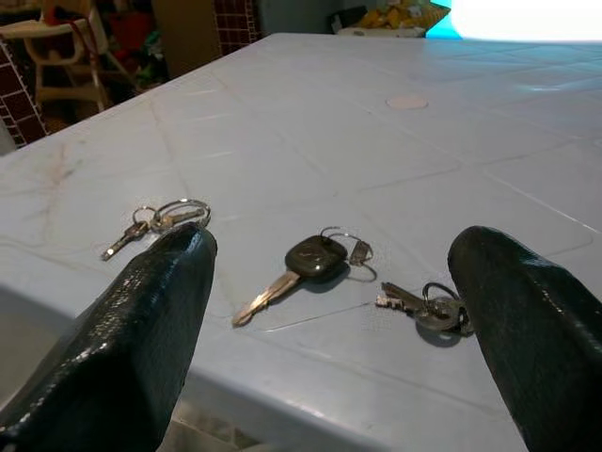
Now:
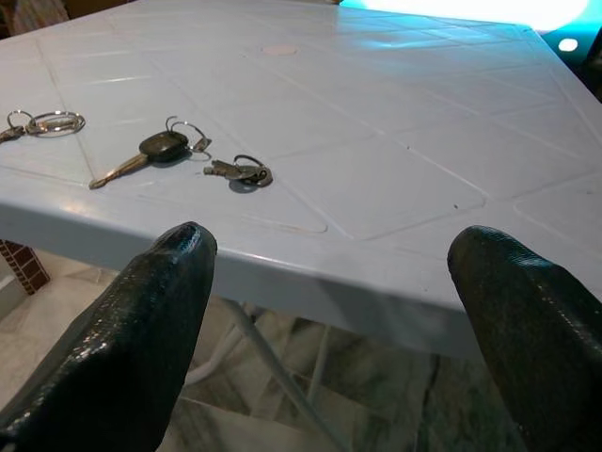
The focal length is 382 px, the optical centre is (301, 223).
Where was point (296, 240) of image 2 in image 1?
out of view
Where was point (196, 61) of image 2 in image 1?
[316, 122]
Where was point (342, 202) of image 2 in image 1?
out of view
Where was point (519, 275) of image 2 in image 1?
on the gripper
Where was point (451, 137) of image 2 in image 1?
out of view
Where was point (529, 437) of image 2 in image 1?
on the gripper
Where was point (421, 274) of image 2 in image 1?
out of view
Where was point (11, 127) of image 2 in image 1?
[135, 223]
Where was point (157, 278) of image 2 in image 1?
on the gripper
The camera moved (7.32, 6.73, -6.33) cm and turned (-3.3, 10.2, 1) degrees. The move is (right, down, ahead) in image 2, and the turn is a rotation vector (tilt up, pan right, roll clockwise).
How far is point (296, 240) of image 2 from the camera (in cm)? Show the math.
Same point in image 1: out of view, so can't triangulate
Depth by eye ~ 21.7 cm
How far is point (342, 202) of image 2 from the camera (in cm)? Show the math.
Same point in image 1: out of view, so can't triangulate
Depth by eye ~ 24.6 cm
